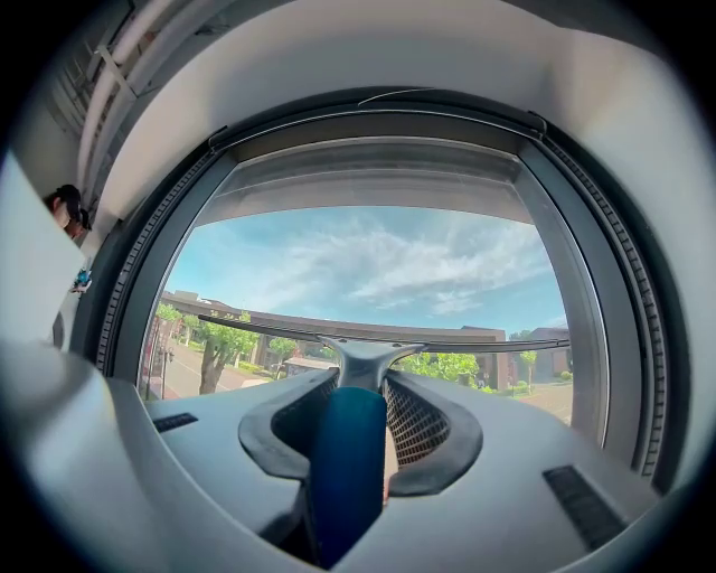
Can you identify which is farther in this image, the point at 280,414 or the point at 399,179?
the point at 399,179

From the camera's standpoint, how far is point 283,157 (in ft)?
1.200

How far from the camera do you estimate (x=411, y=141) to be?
1.055 ft

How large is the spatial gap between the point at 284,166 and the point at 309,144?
0.096 meters

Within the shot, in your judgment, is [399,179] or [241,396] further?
[399,179]

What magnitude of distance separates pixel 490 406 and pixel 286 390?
0.296 ft

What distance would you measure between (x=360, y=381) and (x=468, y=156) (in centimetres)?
51.5

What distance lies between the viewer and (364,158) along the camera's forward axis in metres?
0.369

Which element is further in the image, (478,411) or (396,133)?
(396,133)

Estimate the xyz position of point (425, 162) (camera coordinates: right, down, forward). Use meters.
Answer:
(0.154, -0.305, 0.350)

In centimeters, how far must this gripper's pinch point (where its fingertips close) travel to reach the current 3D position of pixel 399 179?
41.2

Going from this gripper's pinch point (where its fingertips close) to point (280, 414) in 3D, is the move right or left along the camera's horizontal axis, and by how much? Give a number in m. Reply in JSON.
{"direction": "left", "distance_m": 0.025}

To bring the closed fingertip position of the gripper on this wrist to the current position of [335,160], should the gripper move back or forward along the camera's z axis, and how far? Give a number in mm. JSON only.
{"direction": "forward", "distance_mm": 272}

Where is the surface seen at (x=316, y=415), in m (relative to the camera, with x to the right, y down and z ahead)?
(-0.025, 0.068, 0.075)

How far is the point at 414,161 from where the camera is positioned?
354mm

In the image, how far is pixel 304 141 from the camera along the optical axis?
330 millimetres

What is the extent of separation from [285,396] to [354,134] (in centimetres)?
47.2

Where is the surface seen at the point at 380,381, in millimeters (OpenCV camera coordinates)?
(11, 56, 93)

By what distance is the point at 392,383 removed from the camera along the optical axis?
0.087 m

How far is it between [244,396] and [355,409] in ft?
0.173

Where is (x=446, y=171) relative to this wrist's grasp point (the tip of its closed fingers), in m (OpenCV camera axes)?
(0.213, -0.335, 0.238)

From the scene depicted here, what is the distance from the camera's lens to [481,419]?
4.6 centimetres

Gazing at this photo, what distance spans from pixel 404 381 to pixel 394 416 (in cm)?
2.6

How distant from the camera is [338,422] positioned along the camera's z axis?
0.071 meters

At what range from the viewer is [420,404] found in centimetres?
6.6
